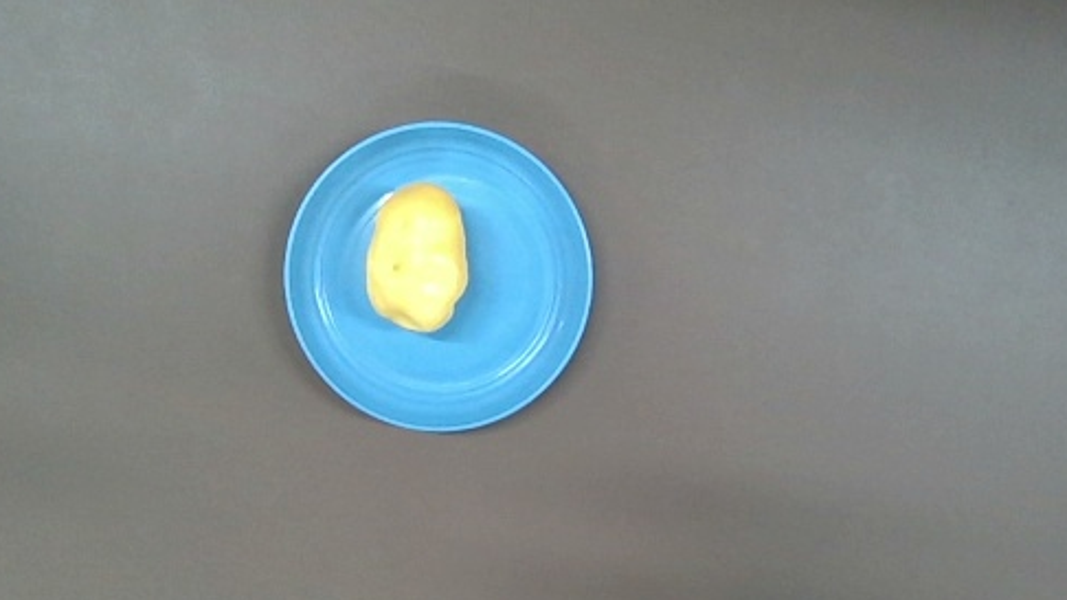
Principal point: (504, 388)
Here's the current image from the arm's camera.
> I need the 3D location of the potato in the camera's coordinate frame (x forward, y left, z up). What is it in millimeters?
(512, 52, 78)
